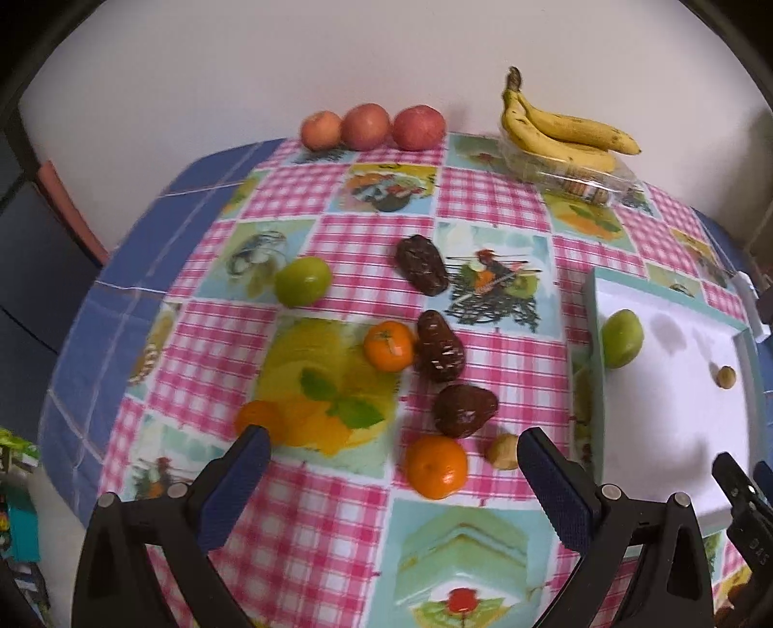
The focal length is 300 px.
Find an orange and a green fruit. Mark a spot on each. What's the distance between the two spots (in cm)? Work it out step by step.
Orange: pixel (436, 466), depth ≈ 15.0 cm
Green fruit: pixel (303, 280), depth ≈ 21.9 cm
Difference across the image ≈ 14.7 cm
Depth difference = 21.9 - 15.0 = 6.9 cm
Distance = √(difference across the image² + depth difference²) = √(14.7² + 6.9²) = 16.2 cm
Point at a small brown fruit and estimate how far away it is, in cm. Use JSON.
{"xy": [502, 450], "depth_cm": 16.0}
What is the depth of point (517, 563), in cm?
13.8
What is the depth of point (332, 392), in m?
0.207
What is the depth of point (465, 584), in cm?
13.5
